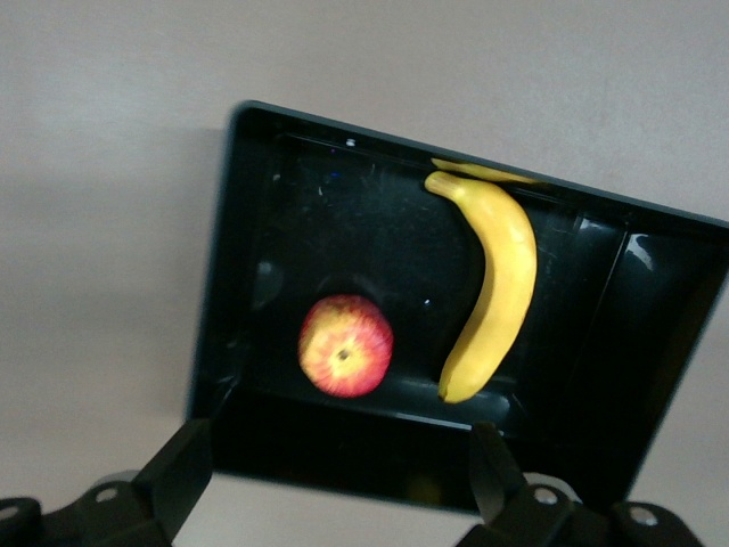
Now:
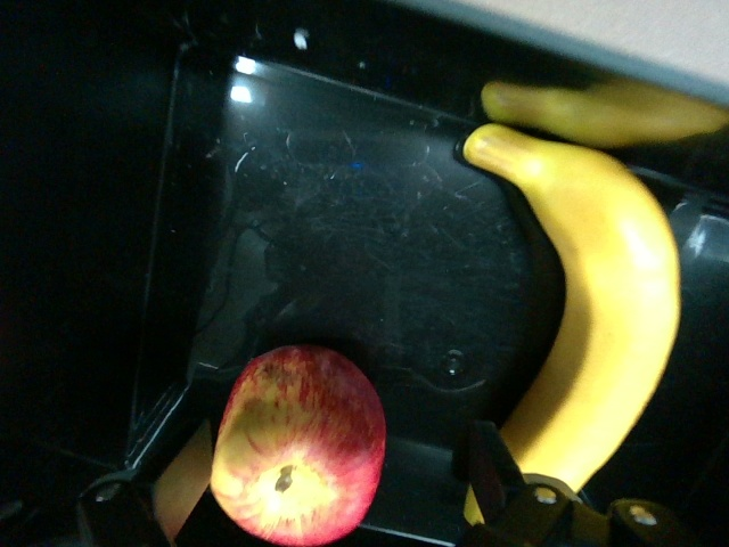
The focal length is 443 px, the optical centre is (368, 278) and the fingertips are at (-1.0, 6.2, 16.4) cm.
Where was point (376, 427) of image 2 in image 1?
[388, 329]
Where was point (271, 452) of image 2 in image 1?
[338, 339]
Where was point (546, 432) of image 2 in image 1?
[477, 334]
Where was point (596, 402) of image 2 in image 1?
[501, 313]
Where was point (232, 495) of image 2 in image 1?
[318, 363]
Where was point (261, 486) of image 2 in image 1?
[332, 358]
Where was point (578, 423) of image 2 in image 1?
[493, 325]
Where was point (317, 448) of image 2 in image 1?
[360, 336]
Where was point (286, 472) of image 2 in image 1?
[345, 350]
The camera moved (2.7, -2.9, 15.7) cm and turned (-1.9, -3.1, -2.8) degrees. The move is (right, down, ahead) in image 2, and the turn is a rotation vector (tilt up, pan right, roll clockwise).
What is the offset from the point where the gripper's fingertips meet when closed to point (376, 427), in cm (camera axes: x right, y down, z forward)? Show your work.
Match in image 1: (388, 329)
Lens distortion: small
Corrected for the turn = (388, 329) rotated by (1.9, 3.1, 2.8) degrees = (410, 316)
Parallax in y = 316 - 427 = -111 px
Pixels from centre = 316 - 278 = 38 px
Depth = (focal length * move down - pixels from centre * move ahead) / parallax = (443 * (-2.9) - 38 * 15.7) / (-111) = (-1284.7 - 596.6) / (-111) = -1881.3 / (-111) = 16.9 cm
Right of the camera = (x - centre x) * depth / focal length = (376 - 368) * 16.9 / 443 = 0.3 cm
Down from the camera = (y - centre y) * depth / focal length = (427 - 278) * 16.9 / 443 = 5.7 cm
From the fingertips = (right, down, depth) - fingertips = (0.3, 5.7, 16.9) - (-1.0, 6.2, 16.4) = (1.3, -0.5, 0.5) cm
Between the fingers? maybe
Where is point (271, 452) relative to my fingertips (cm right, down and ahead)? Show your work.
Match in image 1: (338, 339)
Lens distortion: small
Corrected for the turn = (338, 339) rotated by (1.9, 3.1, 2.8) degrees = (360, 323)
Parallax in y = 323 - 452 = -129 px
Pixels from centre = 323 - 278 = 45 px
Depth = (focal length * move down - pixels from centre * move ahead) / parallax = (443 * (-2.9) - 45 * 15.7) / (-129) = (-1284.7 - 706.5) / (-129) = -1991.2 / (-129) = 15.4 cm
Right of the camera = (x - centre x) * depth / focal length = (271 - 368) * 15.4 / 443 = -3.4 cm
Down from the camera = (y - centre y) * depth / focal length = (452 - 278) * 15.4 / 443 = 6.0 cm
From the fingertips = (right, down, depth) - fingertips = (-3.4, 6.0, 15.4) - (-1.0, 6.2, 16.4) = (-2.4, -0.2, -1.0) cm
Between the fingers? maybe
